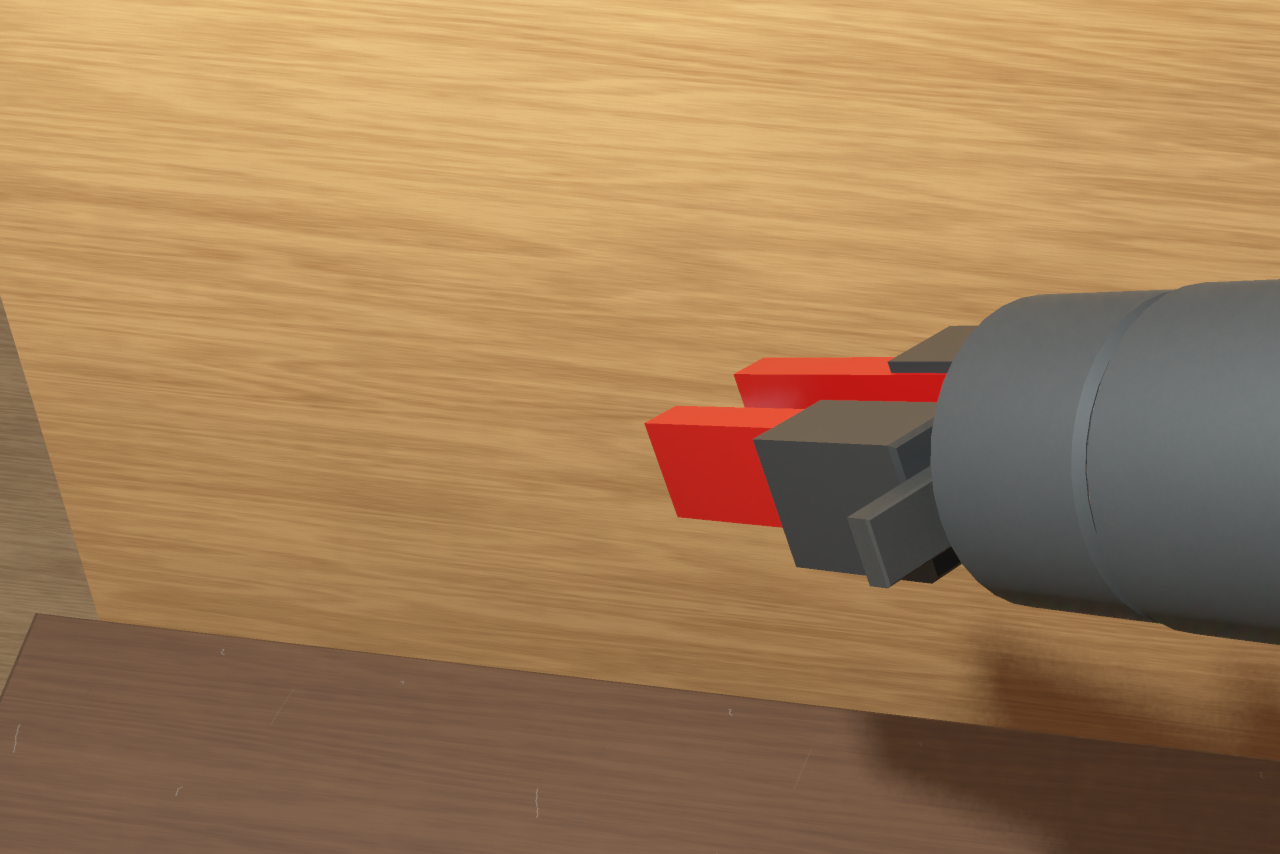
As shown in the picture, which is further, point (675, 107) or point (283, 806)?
point (283, 806)

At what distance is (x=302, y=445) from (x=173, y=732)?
10.9cm

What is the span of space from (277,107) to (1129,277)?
0.26 metres

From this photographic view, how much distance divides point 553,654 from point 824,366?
359mm

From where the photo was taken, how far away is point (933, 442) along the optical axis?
38.9cm

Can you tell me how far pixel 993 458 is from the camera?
1.233 ft

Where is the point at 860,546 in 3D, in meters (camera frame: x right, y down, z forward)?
(0.041, 0.022, 0.388)

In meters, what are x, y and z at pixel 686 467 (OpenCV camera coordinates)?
(0.010, 0.009, 0.473)

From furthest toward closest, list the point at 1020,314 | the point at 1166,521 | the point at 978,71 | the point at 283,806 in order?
the point at 283,806, the point at 978,71, the point at 1020,314, the point at 1166,521

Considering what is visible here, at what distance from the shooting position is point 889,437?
399 millimetres

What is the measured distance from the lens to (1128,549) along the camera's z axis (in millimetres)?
354

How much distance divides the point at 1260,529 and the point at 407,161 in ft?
1.19

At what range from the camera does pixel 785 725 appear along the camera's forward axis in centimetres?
70.5

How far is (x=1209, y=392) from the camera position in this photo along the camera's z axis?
33.8cm

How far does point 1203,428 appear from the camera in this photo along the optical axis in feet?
1.10

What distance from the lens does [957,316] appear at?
0.65m

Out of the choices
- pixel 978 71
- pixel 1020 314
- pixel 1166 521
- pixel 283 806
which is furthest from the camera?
pixel 283 806

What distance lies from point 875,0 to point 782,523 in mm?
194

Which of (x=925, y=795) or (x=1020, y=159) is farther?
(x=925, y=795)

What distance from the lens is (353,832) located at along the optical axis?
676 mm

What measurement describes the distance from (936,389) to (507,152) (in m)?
0.23

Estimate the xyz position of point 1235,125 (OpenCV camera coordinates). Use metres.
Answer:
(0.165, -0.084, 0.581)
